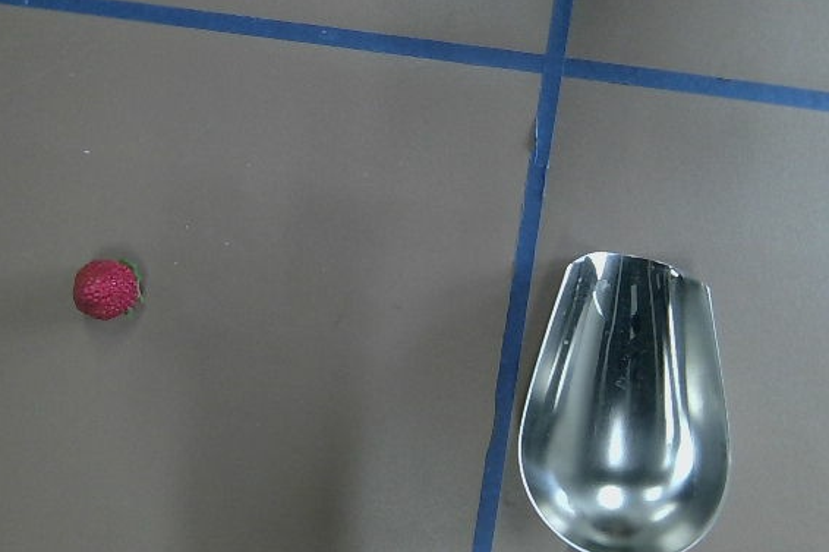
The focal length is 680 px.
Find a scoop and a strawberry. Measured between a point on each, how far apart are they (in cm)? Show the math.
Scoop: pixel (629, 429), depth ≈ 32.6 cm
Strawberry: pixel (109, 287), depth ≈ 33.9 cm
Gap in the image plane ≈ 26.4 cm
Depth gap = 33.9 - 32.6 = 1.3 cm
Straight-line distance = √(gap in the image plane² + depth gap²) = √(26.4² + 1.3²) = 26.4 cm
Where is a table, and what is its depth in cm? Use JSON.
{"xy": [281, 459], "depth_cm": 35.8}
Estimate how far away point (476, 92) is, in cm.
35.6
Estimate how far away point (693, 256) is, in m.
0.351
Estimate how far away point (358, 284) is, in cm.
35.8
